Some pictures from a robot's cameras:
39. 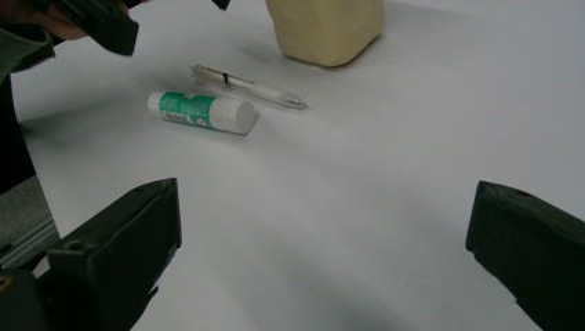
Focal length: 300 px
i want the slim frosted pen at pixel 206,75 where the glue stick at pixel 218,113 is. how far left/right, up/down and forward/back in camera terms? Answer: Right by 2.8 centimetres, down by 4.9 centimetres and back by 6.6 centimetres.
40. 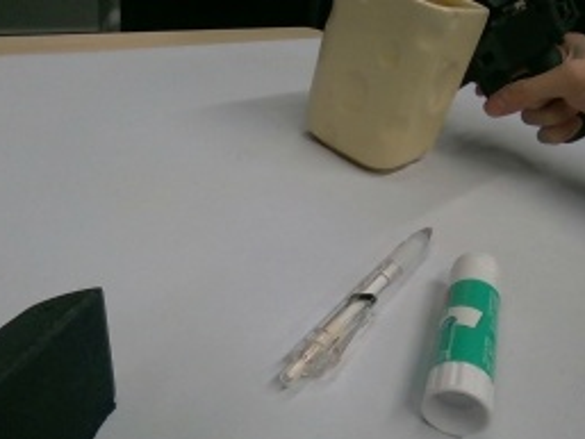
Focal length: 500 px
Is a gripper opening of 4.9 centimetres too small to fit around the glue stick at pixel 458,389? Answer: No.
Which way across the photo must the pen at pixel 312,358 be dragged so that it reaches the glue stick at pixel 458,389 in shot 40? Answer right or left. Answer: Right.
